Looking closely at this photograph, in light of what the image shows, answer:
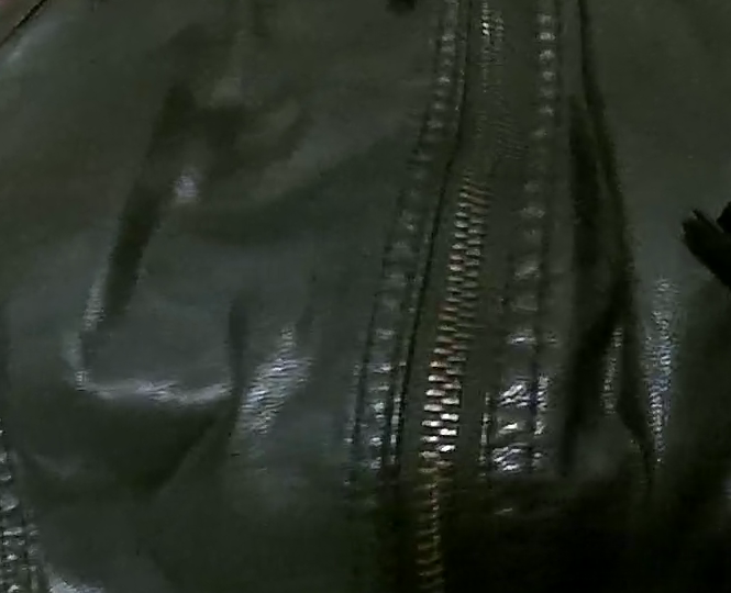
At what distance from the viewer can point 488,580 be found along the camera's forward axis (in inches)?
4.06

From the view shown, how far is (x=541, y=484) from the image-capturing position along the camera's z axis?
0.10 meters

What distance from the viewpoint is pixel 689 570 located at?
0.317ft

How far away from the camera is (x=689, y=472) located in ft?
0.34

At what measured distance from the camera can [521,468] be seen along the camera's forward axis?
107mm

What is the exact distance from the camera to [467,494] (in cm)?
10.7

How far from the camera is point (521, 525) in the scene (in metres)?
0.10

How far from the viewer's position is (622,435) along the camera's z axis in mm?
108
